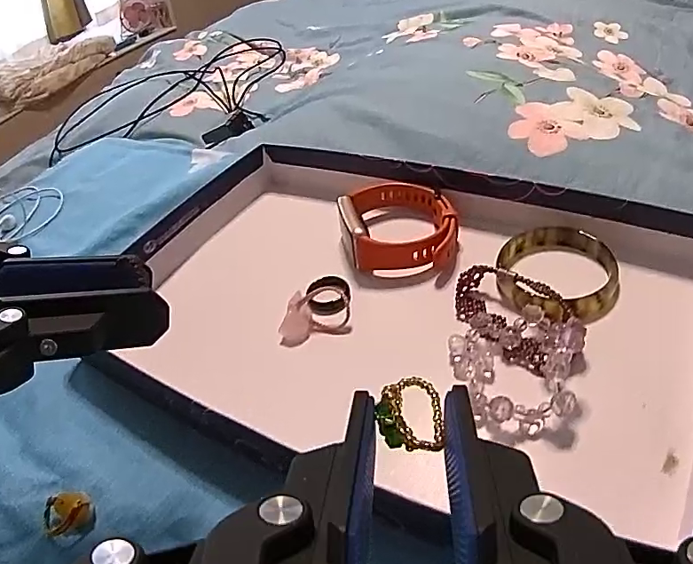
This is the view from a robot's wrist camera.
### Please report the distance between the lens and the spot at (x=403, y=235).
Roughly 30.6 cm

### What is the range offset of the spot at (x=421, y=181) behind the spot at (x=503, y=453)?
Roughly 21.5 cm

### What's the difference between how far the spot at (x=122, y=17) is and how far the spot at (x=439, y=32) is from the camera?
Roughly 157.8 cm

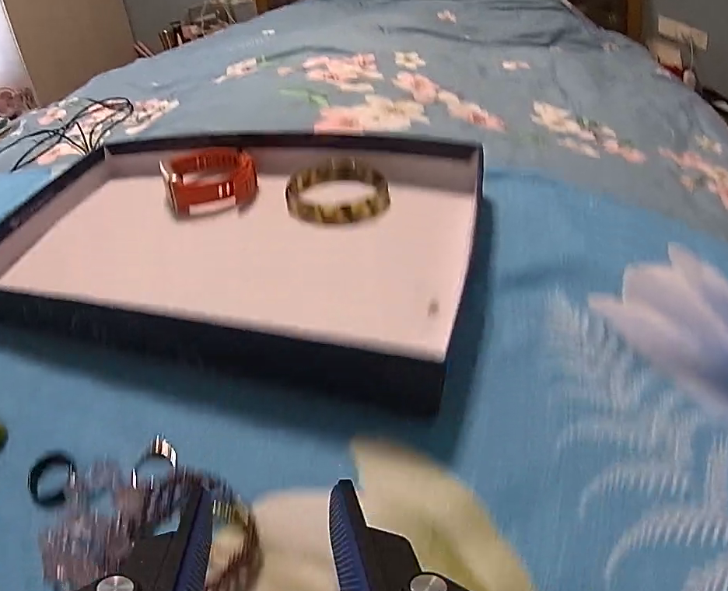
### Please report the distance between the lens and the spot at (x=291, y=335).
Roughly 15.6 cm

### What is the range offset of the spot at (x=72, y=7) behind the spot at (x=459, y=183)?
Roughly 166.1 cm

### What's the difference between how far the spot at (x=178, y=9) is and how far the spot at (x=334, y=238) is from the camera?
Roughly 201.7 cm

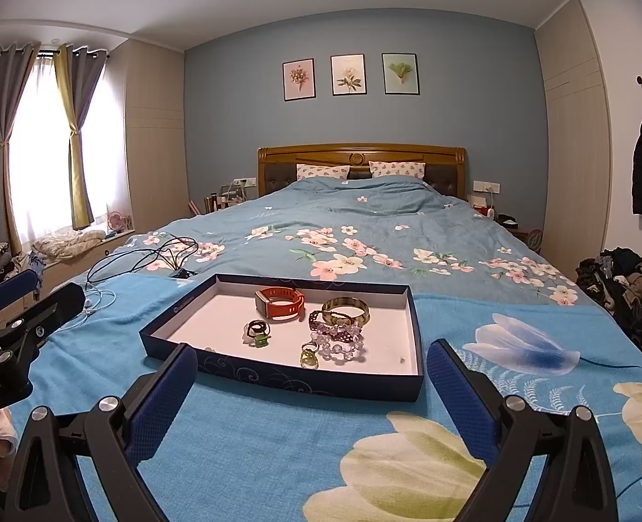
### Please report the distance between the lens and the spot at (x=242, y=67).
Roughly 223.3 cm

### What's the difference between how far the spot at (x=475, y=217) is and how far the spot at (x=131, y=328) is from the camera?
Roughly 101.6 cm

